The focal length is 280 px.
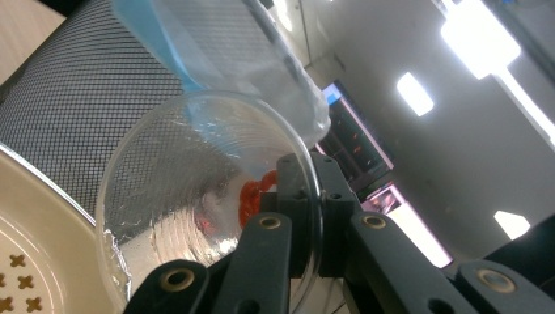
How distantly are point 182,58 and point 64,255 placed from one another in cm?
12.3

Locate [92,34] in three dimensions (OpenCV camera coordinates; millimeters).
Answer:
(-133, -89, 204)

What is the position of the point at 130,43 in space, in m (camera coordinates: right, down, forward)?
(-0.104, -0.082, 0.202)

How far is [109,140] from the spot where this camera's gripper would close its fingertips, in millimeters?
168

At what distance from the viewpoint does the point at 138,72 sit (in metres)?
0.205

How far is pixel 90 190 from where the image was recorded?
219mm

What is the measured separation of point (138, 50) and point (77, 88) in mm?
53

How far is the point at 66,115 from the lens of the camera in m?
0.208

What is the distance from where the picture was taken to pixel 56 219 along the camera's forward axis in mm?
144

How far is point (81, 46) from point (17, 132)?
0.082 m

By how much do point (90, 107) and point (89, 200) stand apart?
72 millimetres

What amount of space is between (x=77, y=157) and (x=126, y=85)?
0.220 feet

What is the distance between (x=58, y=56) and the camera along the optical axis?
207 millimetres

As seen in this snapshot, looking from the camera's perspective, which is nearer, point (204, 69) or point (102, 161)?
point (204, 69)

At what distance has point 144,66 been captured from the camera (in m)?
0.204

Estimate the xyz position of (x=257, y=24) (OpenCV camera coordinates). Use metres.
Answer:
(-0.012, -0.082, 0.174)

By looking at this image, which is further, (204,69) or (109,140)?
(109,140)

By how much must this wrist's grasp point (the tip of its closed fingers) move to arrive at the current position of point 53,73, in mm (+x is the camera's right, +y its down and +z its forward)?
(-173, -70, 94)

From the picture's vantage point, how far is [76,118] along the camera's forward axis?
0.209 meters

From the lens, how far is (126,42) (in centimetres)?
20.2

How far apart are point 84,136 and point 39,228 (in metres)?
0.089

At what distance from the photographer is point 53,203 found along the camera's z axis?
0.142 m

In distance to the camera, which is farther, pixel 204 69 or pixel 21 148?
pixel 21 148
